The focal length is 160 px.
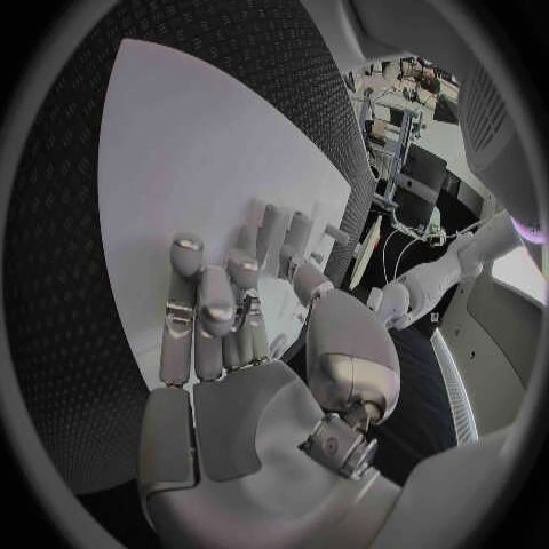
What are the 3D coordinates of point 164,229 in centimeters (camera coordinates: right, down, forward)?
(-6.7, -2.3, 8.1)

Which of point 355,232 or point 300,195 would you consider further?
point 355,232

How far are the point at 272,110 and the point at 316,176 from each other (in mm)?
98

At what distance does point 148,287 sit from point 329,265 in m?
0.403

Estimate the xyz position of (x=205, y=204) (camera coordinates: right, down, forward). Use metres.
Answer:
(-0.045, -0.039, 0.096)

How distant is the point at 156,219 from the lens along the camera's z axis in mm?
75

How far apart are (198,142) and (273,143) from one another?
6.6 centimetres

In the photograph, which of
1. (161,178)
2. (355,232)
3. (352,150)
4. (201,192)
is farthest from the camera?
(355,232)

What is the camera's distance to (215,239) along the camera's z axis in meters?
0.114

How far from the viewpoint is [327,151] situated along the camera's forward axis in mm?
175

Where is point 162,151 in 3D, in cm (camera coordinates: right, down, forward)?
(-6.0, -5.4, 6.2)

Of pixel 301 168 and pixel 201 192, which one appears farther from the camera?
pixel 301 168

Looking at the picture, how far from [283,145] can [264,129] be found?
0.025m

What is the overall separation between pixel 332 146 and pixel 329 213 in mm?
94

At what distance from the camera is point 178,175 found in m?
0.075

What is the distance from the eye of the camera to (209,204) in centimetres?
9.8

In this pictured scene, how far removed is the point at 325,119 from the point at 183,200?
0.179 m

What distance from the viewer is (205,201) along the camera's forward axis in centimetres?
9.5

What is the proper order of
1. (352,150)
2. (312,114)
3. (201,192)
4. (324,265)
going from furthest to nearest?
1. (324,265)
2. (352,150)
3. (312,114)
4. (201,192)

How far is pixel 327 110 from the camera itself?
0.458 ft

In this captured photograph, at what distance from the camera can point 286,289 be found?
0.243 meters

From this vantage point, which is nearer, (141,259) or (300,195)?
(141,259)

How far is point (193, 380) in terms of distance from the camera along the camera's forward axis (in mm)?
156
